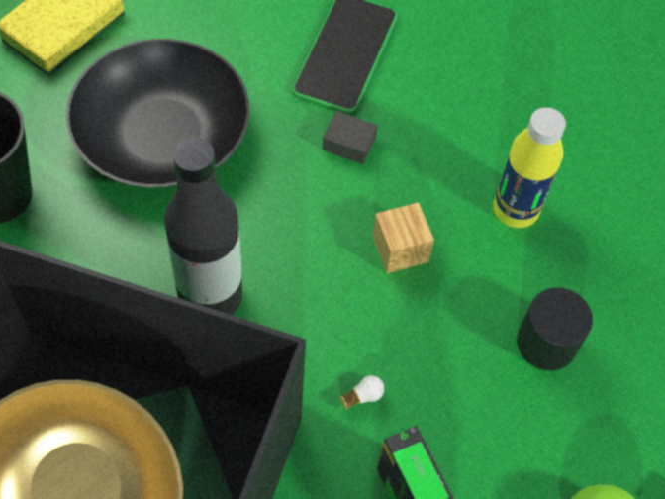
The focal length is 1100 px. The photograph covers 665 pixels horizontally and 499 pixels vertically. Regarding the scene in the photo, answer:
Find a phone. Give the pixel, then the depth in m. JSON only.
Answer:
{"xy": [344, 54], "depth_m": 1.143}

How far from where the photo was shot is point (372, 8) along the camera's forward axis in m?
1.18

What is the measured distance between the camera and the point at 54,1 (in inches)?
44.68

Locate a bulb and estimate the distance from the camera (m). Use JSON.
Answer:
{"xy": [363, 392], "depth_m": 0.951}

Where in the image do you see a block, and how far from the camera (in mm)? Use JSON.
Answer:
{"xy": [403, 238], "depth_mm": 1001}

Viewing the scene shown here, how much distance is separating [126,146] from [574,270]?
45.2 centimetres

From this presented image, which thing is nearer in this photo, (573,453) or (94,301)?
(94,301)

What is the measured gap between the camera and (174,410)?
2.874 feet

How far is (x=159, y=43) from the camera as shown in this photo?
3.622 feet

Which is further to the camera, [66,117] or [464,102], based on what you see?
[464,102]

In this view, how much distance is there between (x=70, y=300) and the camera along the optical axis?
2.894ft

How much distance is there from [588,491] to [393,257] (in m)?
0.27

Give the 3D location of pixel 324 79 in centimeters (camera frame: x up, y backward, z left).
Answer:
(17.4, -112.6, 0.9)

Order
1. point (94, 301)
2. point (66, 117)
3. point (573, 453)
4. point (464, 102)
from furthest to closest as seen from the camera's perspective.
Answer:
point (464, 102), point (66, 117), point (573, 453), point (94, 301)

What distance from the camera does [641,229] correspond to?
106.6 cm

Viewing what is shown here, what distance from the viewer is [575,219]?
1.07 meters

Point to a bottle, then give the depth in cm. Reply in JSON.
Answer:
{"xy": [530, 169], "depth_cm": 97.4}

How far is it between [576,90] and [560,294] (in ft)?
0.92

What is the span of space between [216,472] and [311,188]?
0.32 meters

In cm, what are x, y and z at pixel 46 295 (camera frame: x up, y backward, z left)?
(-3.7, -89.0, 23.3)

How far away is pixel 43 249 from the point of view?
1026 mm
